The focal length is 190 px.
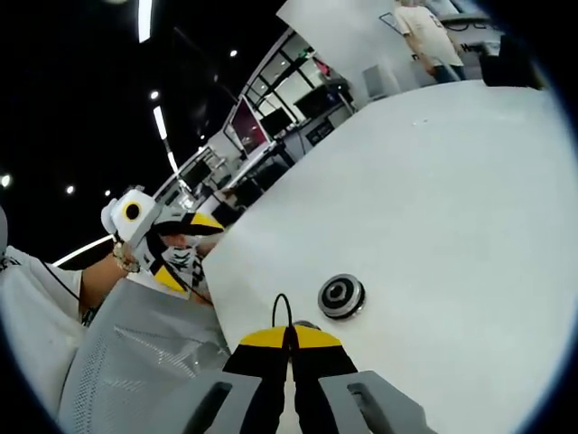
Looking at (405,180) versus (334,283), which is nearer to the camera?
(334,283)

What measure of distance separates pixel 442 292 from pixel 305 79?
3.597m

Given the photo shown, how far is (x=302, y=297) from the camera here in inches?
7.90

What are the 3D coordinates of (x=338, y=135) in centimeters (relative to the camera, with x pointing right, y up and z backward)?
(17.1, 34.6, -62.2)

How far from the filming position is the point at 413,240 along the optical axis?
0.157m

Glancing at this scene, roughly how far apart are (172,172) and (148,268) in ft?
15.817

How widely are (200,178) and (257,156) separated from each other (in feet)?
8.774

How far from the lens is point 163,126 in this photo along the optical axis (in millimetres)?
2109

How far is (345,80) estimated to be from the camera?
1.664 m

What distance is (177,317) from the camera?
0.827ft

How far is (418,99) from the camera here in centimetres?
41.2

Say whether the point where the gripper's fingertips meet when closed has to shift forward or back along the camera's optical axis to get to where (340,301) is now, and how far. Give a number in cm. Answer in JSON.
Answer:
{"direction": "forward", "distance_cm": 2.3}

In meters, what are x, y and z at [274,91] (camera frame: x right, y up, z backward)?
(-0.335, 2.680, -2.987)

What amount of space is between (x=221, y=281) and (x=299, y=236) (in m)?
0.191

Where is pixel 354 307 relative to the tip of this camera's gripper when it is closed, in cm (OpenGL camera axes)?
(4.8, -0.3, -1.8)

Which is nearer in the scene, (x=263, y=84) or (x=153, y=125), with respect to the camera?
(x=153, y=125)

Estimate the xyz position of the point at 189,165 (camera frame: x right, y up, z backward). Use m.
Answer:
(-2.431, 1.528, -3.901)

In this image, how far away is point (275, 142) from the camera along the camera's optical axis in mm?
676

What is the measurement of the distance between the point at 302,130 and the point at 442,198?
1.933 meters

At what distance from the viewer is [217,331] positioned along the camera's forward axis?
0.886ft

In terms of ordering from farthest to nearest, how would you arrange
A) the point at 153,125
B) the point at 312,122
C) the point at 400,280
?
the point at 153,125 > the point at 312,122 > the point at 400,280

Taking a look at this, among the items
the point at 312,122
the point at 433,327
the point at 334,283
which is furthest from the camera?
the point at 312,122

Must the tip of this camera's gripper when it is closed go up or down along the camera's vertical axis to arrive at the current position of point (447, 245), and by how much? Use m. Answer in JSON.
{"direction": "up", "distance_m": 0.048}

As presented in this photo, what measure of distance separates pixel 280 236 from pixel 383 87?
205.5 cm

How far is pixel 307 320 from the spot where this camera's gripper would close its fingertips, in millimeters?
57

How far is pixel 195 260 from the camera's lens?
709mm

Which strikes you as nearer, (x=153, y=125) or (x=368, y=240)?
(x=368, y=240)
